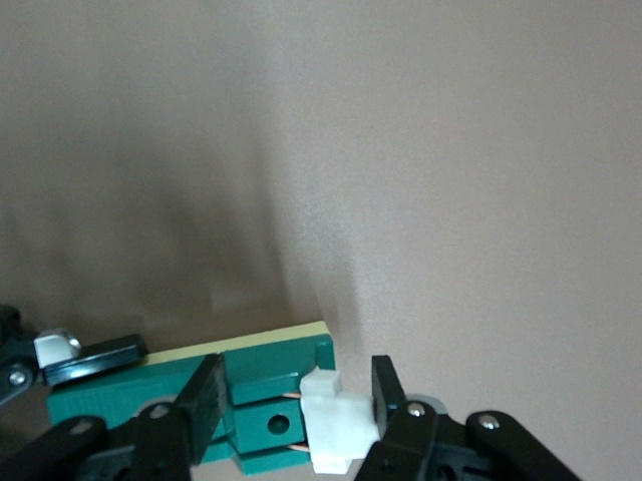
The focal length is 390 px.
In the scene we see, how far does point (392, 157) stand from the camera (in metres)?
0.200

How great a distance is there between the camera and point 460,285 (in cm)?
21.1

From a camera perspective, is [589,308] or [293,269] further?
[589,308]

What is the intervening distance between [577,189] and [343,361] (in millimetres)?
163

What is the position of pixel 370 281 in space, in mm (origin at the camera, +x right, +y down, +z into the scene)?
(25, 20, 203)

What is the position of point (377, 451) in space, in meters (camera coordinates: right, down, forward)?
(0.012, 0.048, 0.089)

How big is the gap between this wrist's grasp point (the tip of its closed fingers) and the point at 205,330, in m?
0.057

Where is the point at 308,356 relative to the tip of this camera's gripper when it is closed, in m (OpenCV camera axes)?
(0.004, -0.011, 0.002)

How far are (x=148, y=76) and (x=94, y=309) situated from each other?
0.369 feet

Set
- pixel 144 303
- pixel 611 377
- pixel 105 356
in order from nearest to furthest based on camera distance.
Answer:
pixel 105 356 < pixel 144 303 < pixel 611 377

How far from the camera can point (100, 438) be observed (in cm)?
10.2

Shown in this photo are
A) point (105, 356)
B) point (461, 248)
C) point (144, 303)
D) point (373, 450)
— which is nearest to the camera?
point (373, 450)

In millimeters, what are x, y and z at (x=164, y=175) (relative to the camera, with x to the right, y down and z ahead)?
(-76, -31, 183)

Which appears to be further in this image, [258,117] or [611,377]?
[611,377]

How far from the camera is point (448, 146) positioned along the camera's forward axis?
0.670 ft

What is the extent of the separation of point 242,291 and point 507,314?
14.6 centimetres

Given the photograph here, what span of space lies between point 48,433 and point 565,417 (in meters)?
0.256

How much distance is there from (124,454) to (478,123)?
0.209 m

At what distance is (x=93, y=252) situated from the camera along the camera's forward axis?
0.593 ft

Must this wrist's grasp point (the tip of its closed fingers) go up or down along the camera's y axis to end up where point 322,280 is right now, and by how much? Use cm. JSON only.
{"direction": "up", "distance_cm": 4.0}

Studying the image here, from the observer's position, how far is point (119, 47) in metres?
0.177

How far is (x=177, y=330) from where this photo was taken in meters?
0.189

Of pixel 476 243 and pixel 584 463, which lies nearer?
pixel 476 243

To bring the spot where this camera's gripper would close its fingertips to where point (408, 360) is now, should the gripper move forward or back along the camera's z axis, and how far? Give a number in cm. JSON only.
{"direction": "forward", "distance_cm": 4.6}

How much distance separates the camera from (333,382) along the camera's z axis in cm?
14.6

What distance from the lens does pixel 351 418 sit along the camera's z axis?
5.65 inches

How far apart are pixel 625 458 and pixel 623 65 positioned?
234 mm
